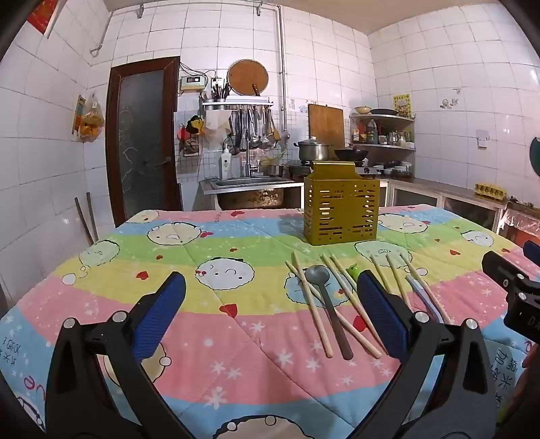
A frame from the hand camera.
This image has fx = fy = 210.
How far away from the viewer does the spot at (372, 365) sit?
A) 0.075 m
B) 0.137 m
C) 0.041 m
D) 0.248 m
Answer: B
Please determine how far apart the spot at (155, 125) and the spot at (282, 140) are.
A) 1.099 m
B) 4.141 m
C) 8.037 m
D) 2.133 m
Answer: A
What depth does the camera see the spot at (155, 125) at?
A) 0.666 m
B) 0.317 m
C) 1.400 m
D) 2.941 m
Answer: C
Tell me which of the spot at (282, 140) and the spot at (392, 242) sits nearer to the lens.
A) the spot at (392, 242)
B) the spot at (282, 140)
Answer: A
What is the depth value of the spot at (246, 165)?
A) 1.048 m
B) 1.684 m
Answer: B
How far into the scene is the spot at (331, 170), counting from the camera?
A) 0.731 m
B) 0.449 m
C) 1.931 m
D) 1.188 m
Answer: B
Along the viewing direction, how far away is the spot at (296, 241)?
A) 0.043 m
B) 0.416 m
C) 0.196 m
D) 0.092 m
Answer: B
